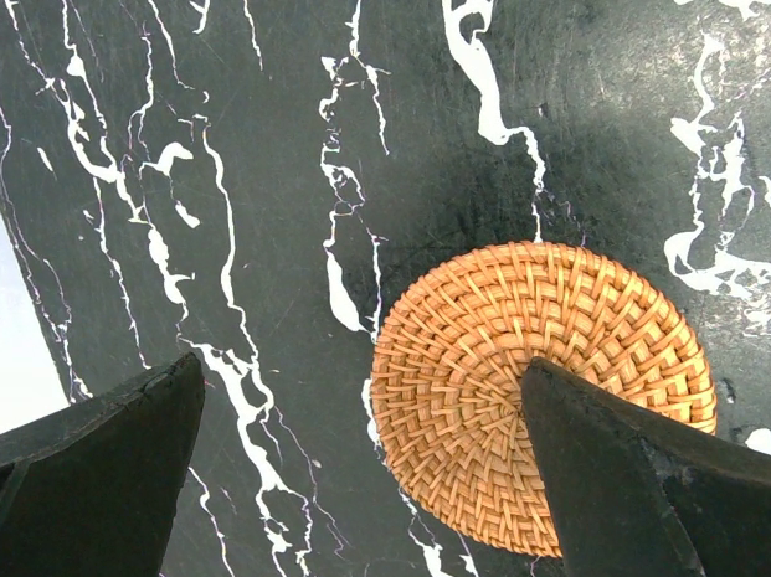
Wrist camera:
Query: How much space is there between your fingertips and the wicker coaster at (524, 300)? Roughly is fine.
Result: 2 inches in a straight line.
